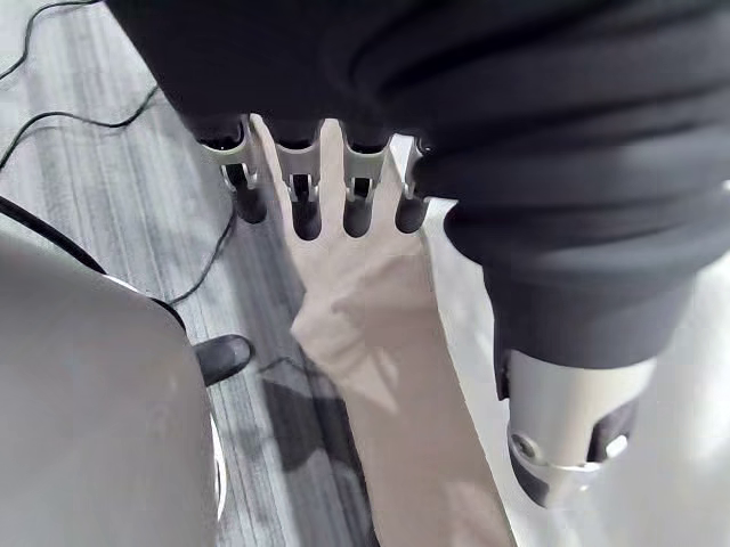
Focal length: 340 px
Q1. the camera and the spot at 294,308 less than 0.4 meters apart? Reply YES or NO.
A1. NO.

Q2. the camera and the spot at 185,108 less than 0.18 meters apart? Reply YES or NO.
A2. YES.

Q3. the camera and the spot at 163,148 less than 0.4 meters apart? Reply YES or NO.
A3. NO.

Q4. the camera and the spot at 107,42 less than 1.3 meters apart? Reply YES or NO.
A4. YES.

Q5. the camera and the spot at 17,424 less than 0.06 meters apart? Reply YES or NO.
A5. NO.

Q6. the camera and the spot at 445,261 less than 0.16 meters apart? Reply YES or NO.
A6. NO.

